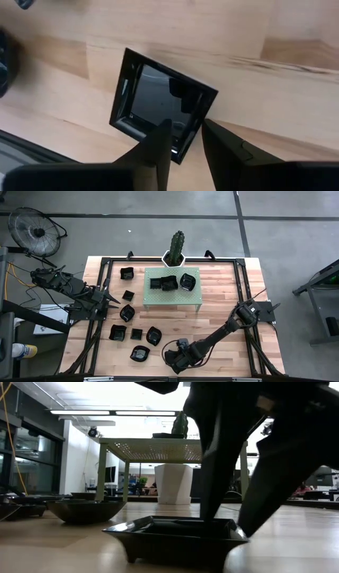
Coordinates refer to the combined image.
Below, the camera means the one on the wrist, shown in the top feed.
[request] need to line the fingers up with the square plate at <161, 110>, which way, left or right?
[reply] left
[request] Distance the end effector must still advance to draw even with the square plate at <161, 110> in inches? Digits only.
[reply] 0.3
